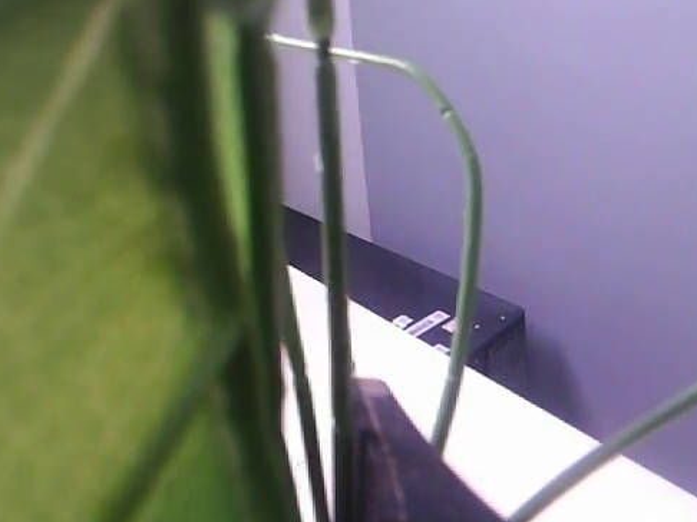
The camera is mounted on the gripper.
The depth of the spot at pixel (650, 98) is 61.6 cm.
A straight line from the spot at pixel (410, 195) to the spot at pixel (538, 336) would be 23.5 cm long.
The distance of the spot at pixel (485, 46) from the spot at pixel (532, 257) is about 23.2 cm.
Comparing the spot at pixel (532, 257) and the spot at pixel (691, 518), the more distant object is the spot at pixel (532, 257).
Seen from the camera, the spot at pixel (485, 46) lies at a depth of 71.7 cm.
